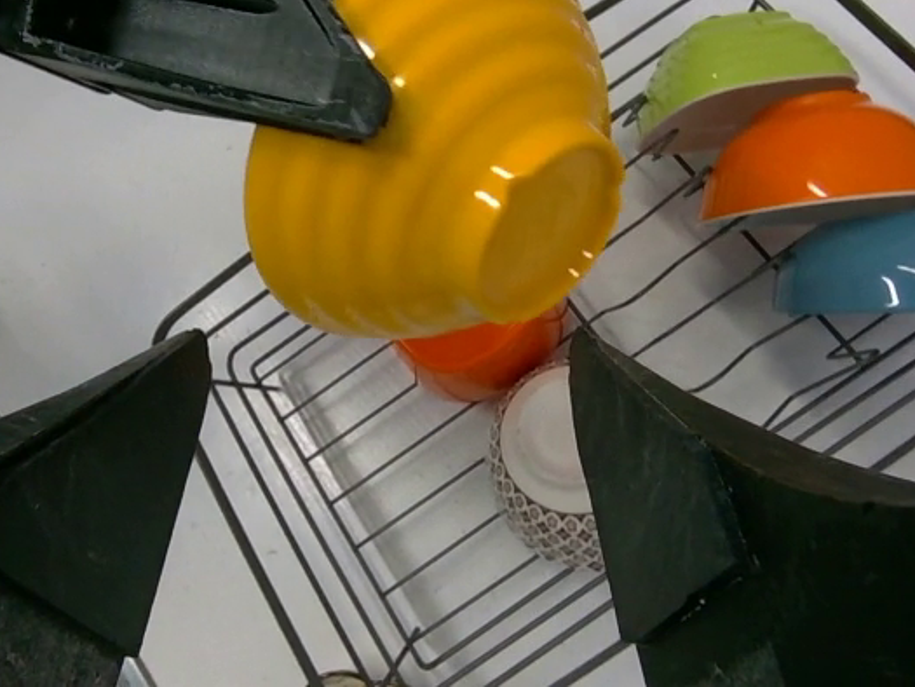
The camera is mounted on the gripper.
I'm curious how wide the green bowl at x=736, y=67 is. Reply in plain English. Looks like 0.059 m.
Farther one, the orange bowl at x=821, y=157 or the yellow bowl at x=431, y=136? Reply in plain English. The orange bowl sits farther back.
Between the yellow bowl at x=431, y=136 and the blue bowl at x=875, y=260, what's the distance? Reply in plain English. They're about 0.251 m apart.
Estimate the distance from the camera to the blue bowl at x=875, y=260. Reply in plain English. Somewhere near 0.302 m.
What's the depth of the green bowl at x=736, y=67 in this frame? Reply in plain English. Estimated at 0.340 m.
